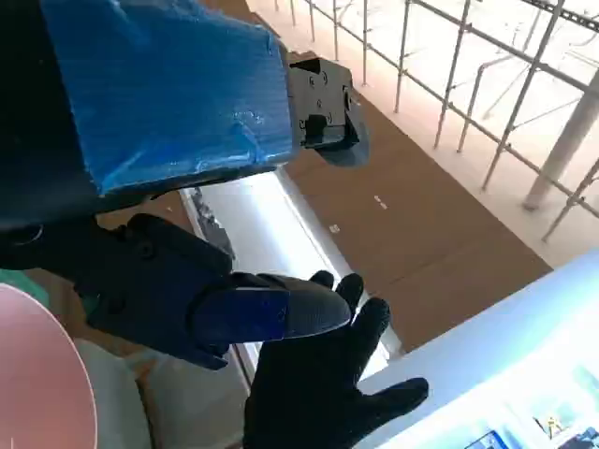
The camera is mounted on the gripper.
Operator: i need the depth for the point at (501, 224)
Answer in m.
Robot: 2.13 meters
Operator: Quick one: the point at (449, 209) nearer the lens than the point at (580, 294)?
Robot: No
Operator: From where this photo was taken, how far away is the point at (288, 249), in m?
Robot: 2.37 meters
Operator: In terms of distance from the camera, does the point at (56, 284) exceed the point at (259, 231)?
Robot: No
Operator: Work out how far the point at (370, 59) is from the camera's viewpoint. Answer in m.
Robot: 3.52 meters
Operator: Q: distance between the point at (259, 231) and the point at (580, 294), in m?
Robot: 1.83 meters
